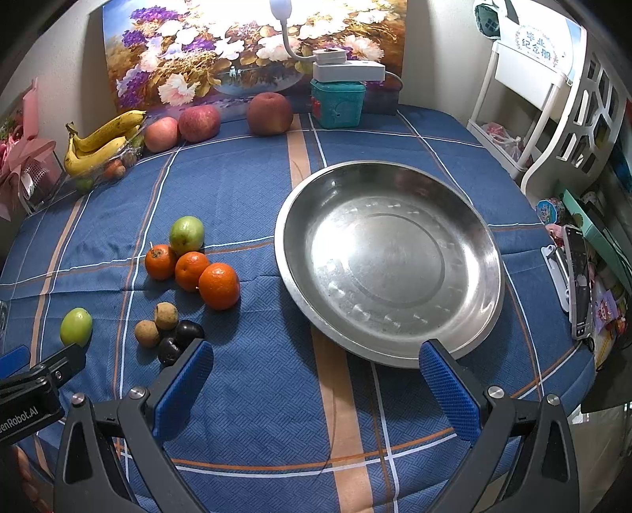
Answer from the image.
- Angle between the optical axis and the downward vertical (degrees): 33
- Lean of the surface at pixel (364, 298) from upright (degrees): 89
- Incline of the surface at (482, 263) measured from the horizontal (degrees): 57
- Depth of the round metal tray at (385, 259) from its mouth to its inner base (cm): 3.0
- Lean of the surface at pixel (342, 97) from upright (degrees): 2
